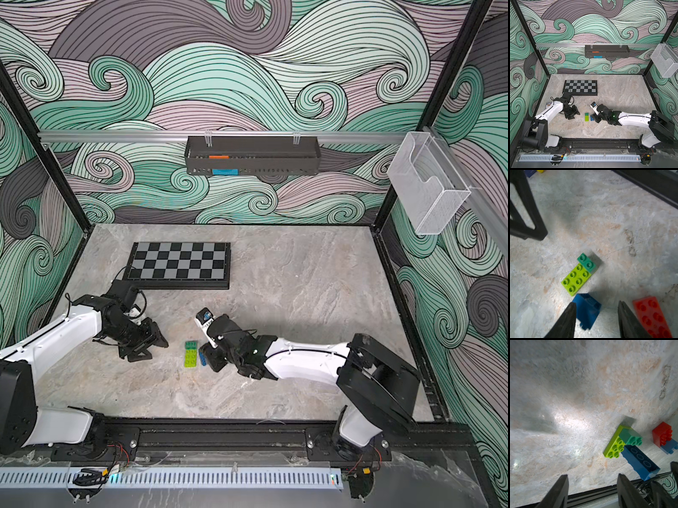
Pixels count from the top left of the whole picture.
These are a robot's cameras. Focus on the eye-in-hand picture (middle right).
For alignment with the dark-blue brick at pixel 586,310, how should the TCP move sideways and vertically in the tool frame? Left: 1.0 centimetres / down: 2.1 centimetres
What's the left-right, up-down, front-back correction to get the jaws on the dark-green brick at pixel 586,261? Left: 1.3 centimetres / up: 0.9 centimetres / forward: 6.6 centimetres
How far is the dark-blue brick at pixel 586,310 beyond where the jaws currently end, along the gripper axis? 1.1 centimetres
